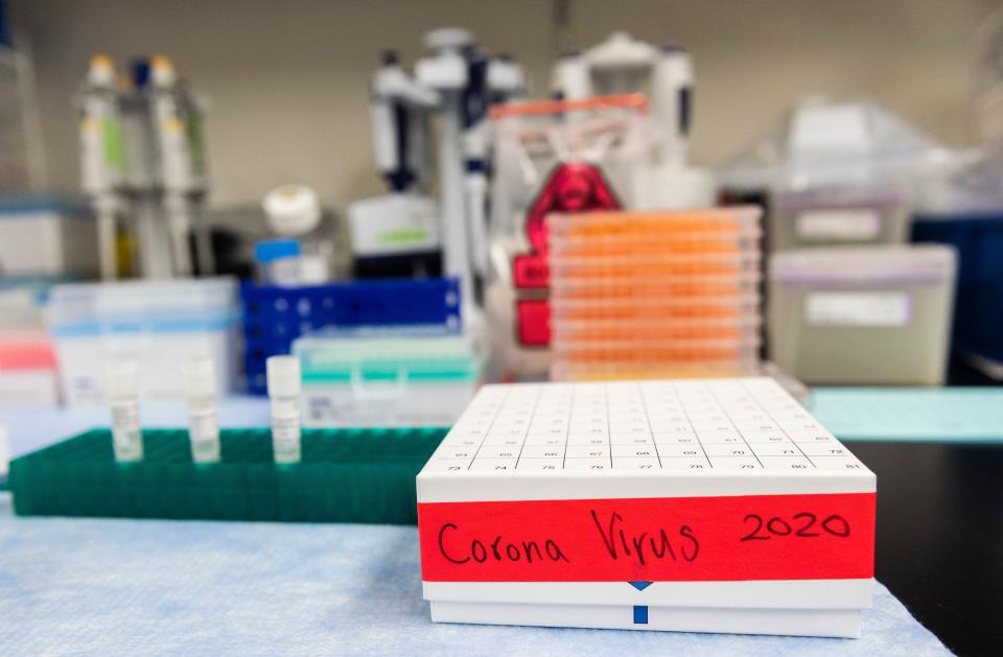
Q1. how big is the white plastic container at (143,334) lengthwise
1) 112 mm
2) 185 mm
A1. 1)

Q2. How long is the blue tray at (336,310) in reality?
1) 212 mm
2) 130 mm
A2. 2)

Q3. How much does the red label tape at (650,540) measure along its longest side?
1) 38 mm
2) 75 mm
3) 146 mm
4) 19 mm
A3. 3)

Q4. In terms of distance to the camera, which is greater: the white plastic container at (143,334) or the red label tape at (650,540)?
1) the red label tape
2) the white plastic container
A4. 2)

